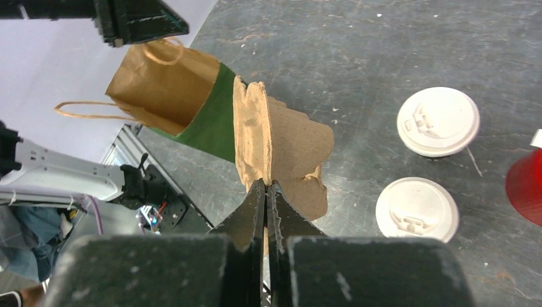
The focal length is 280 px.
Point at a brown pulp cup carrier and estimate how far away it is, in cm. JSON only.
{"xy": [283, 142], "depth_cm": 14.8}
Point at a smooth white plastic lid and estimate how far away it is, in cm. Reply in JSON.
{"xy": [417, 207], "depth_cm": 32.9}
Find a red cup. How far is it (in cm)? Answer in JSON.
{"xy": [524, 177], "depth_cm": 31.7}
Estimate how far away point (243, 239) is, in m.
0.073
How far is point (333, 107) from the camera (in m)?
0.538
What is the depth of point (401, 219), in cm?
33.5
